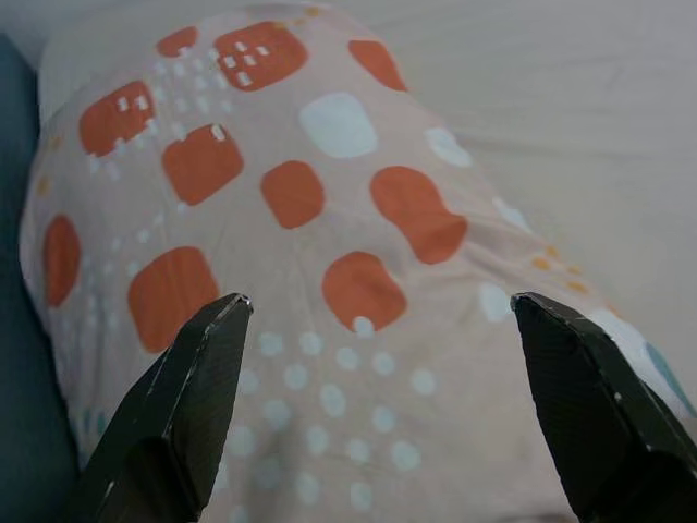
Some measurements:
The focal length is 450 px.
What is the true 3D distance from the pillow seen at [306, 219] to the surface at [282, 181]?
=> 1.3 inches
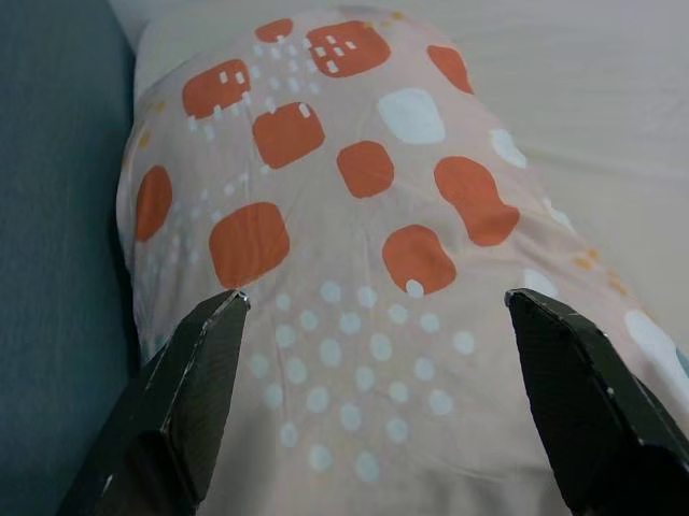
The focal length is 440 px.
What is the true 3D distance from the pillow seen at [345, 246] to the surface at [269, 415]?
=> 4.5 inches
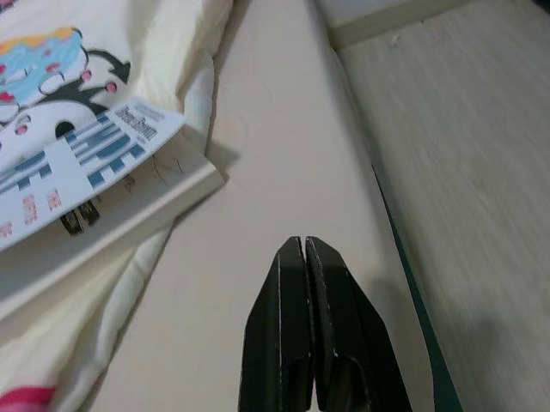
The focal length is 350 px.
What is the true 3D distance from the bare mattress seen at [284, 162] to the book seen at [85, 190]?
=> 5.3 inches
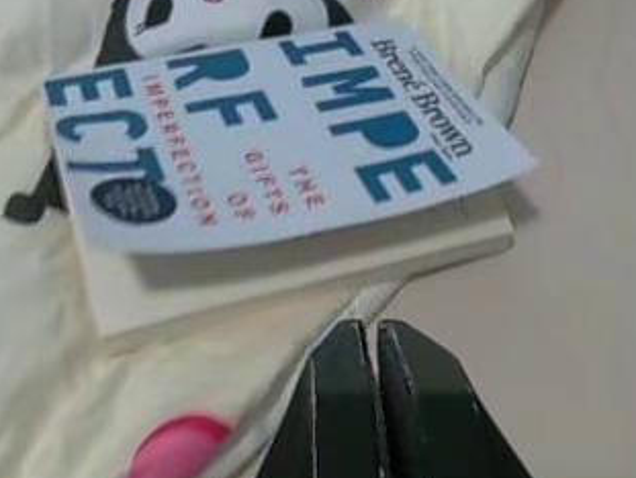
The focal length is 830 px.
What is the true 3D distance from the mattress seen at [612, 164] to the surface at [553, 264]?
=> 2.8 inches
